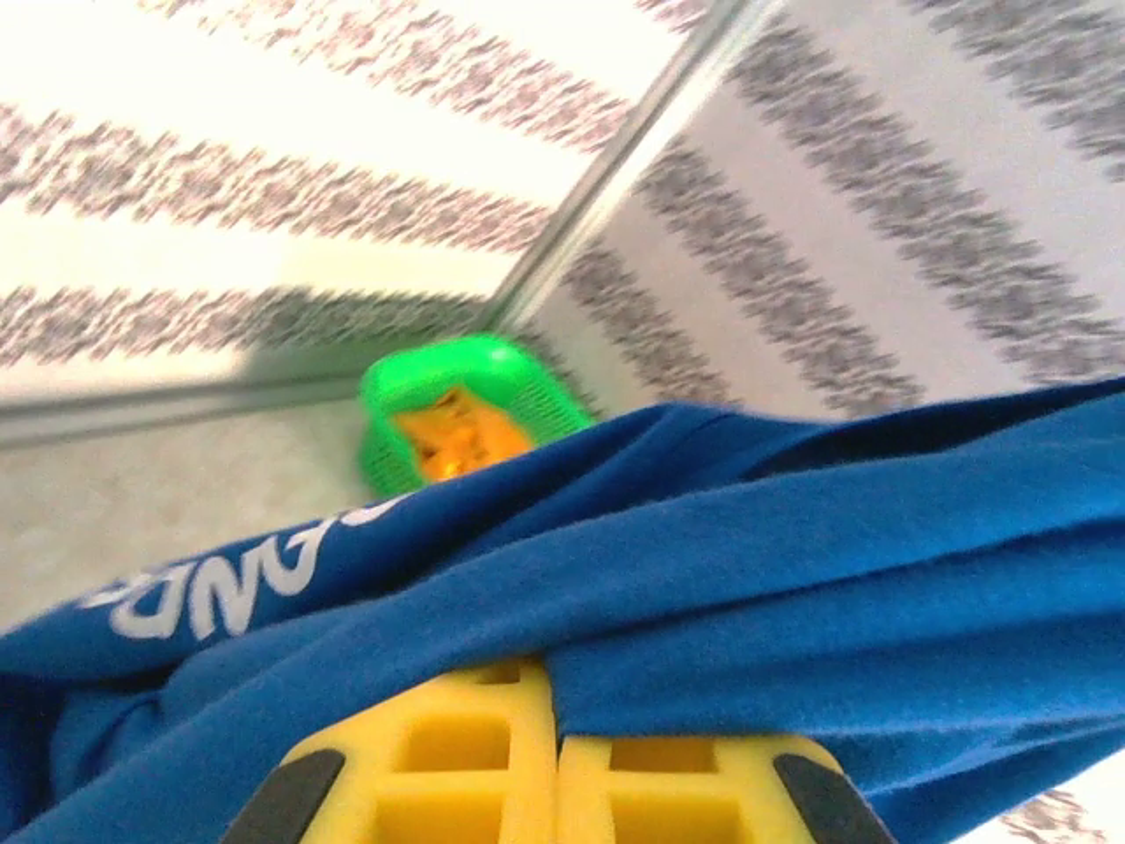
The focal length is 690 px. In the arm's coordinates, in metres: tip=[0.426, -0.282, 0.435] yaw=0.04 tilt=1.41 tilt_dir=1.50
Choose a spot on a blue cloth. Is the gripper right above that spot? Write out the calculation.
Blue cloth: at (892, 588)
Spot straight below the gripper: (556, 680)
Offset right in the image ≈ 0.013 m
Offset up in the image ≈ -0.006 m (as if seen from straight overhead; perspective puts the point's pixel above the landing spot)
Image right, in the arm's axes = (cos(yaw), sin(yaw)) = (cos(0.04), sin(0.04)) = (0.999, 0.040)
Image up, in the arm's axes = (-sin(yaw), cos(yaw)) = (-0.040, 0.999)
Move = offset right × image right + offset up × image up = 0.013 × (0.999, 0.040) + (-0.006) × (-0.040, 0.999) = (0.013, -0.005) m
Target = tip + move = (0.426, -0.282) + (0.013, -0.005) = (0.439, -0.287) m
Distance to move = √(0.013² + (-0.005)²) = 0.014 m
Lined up (within 0.02 m)? 0.014 < 0.02, so yes
